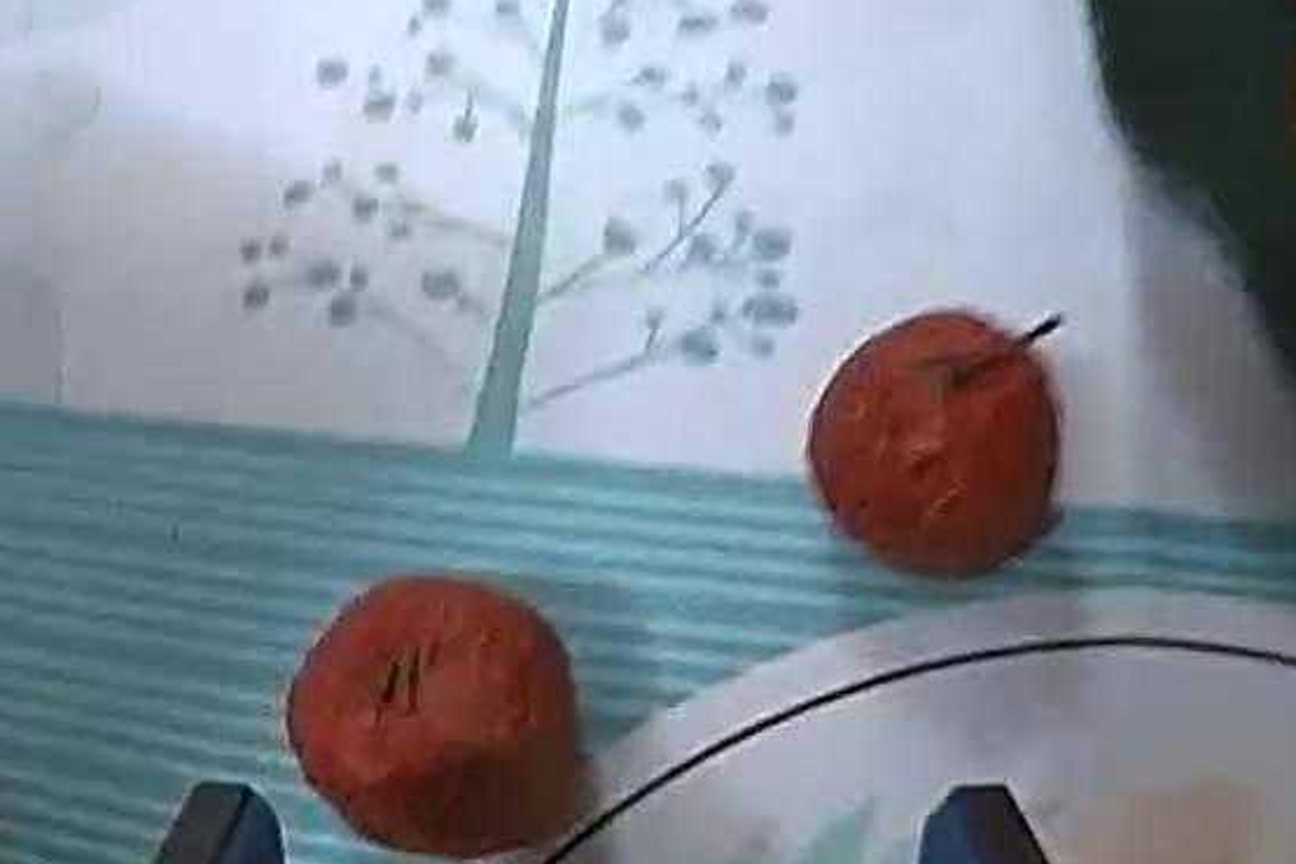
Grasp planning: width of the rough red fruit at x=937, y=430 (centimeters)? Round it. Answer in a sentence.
From the image, the width of the rough red fruit at x=937, y=430 is estimated at 3 centimeters.
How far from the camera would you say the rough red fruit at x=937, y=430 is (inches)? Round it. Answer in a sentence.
Along the camera's viewing axis, the rough red fruit at x=937, y=430 is 6 inches out.
